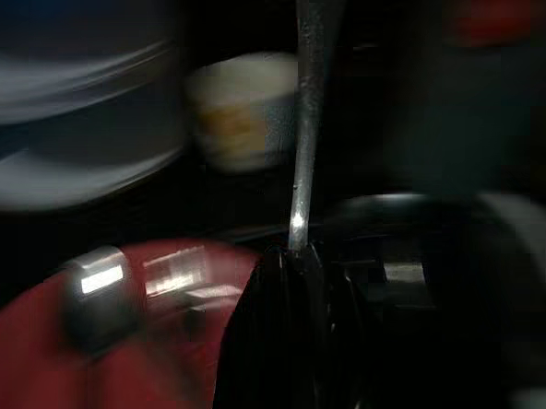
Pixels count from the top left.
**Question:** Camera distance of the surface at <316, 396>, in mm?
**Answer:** 63mm.

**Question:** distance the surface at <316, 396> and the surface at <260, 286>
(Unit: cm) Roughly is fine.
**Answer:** 3cm.

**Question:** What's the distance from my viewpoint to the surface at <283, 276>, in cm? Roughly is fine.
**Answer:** 9cm.

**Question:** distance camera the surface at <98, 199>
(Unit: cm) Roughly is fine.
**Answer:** 33cm.

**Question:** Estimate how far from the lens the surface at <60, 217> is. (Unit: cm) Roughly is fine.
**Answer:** 32cm.

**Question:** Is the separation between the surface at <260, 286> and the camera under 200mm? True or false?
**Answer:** True.

